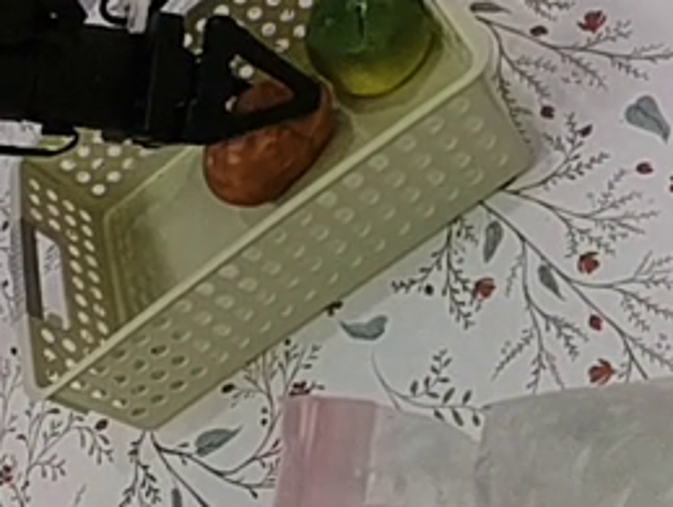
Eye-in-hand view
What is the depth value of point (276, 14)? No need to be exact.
55 cm

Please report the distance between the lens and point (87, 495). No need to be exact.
51 cm

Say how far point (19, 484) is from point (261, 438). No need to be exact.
20 cm

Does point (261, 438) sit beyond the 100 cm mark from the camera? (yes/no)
No

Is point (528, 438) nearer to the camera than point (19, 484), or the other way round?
Point (528, 438)

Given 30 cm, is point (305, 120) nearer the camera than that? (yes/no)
No

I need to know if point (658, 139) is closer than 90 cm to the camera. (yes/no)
Yes

